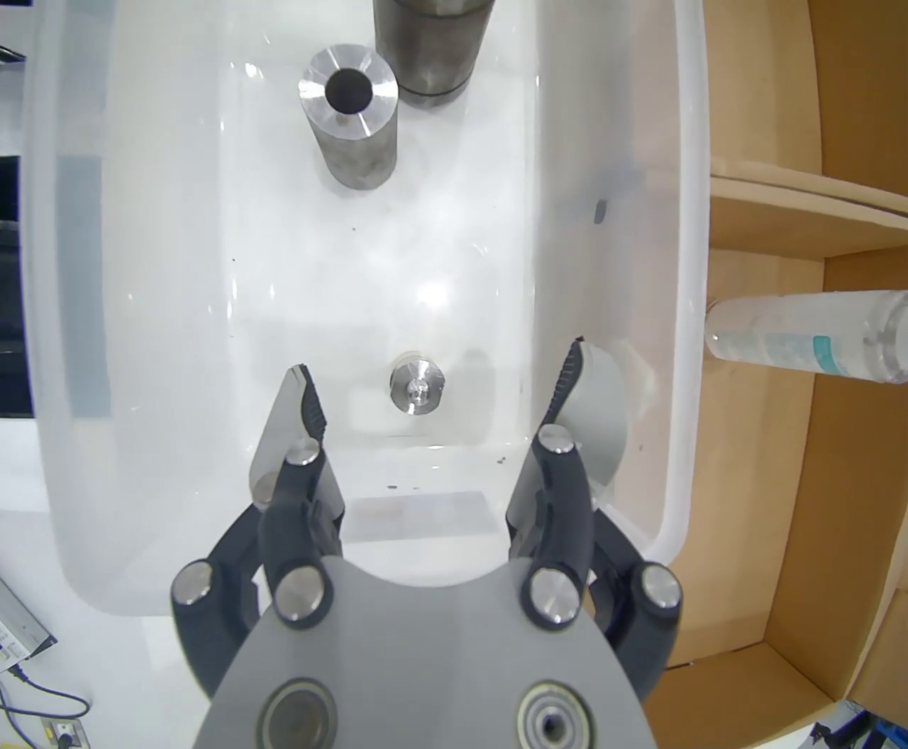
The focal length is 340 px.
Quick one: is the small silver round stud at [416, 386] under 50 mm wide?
Yes.
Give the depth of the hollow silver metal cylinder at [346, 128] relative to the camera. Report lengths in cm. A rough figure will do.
13 cm.
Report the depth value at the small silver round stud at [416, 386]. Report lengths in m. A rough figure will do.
0.15 m.
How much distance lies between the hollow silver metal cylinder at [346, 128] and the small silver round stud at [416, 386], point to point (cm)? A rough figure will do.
11 cm.
